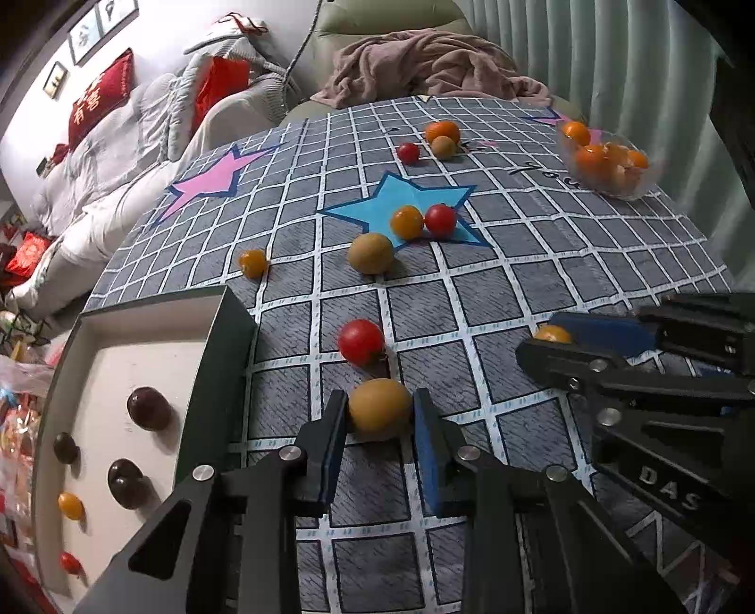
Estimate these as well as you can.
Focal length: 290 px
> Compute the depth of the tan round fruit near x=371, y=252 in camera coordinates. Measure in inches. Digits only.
6.4
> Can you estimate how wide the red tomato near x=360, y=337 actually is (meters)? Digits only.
0.021
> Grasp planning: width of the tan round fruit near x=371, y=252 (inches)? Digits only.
1.0
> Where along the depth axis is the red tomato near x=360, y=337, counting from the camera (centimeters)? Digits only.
13.2
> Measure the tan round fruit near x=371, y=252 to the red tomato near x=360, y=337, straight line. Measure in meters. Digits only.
0.056
